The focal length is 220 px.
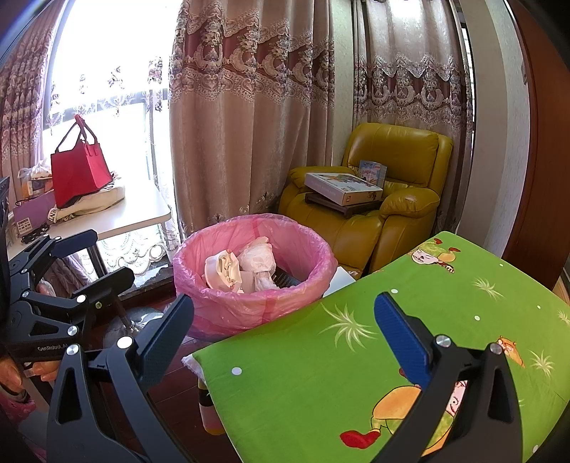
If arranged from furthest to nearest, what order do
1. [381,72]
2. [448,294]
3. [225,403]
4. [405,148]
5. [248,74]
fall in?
1. [381,72]
2. [405,148]
3. [248,74]
4. [448,294]
5. [225,403]

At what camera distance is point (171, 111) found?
81.7cm

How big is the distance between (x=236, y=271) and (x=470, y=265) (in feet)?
1.507

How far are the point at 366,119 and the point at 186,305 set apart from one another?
2.094m

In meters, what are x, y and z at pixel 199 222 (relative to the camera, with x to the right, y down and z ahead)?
(-0.476, -0.068, 1.162)

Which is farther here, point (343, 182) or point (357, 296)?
point (343, 182)

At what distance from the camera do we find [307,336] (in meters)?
0.229

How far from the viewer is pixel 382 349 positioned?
202 mm

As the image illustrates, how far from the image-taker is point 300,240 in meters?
0.402

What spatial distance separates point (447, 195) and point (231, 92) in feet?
5.313

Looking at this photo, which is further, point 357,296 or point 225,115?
point 225,115

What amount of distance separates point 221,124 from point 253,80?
1.081 feet

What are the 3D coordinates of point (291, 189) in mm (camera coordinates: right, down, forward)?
(41, -291, 1393)

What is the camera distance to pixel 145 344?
63mm

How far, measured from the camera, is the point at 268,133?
1291 millimetres

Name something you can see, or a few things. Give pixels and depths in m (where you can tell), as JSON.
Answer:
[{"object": "red bag", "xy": [78, 171]}, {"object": "white desk", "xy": [135, 210], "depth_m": 0.553}]

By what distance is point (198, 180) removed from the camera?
1079 mm

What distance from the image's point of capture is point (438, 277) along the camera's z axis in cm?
30.1
